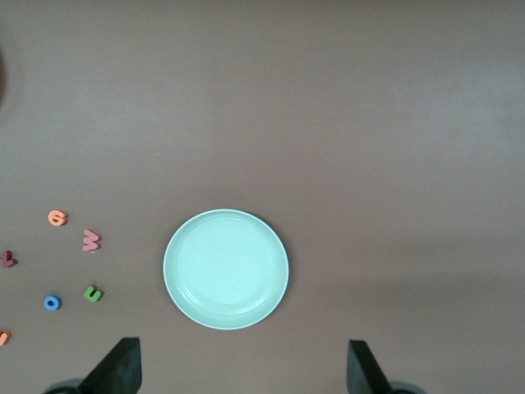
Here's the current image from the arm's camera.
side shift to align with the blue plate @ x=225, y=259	6 cm to the left
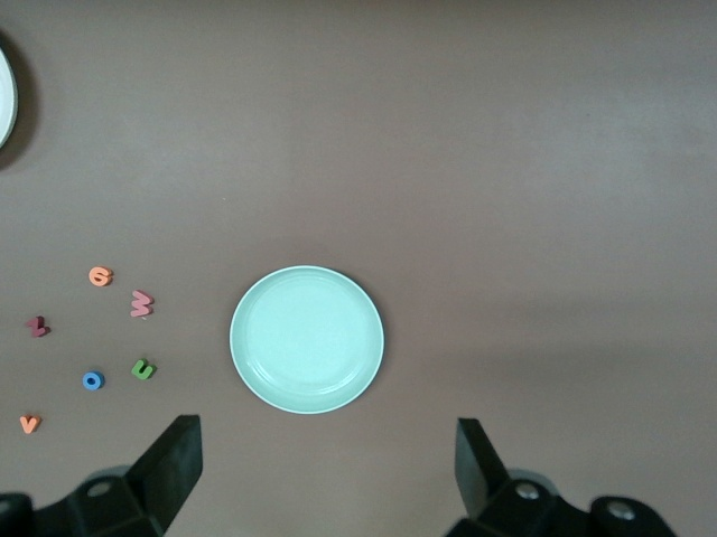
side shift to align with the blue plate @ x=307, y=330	6 cm to the left
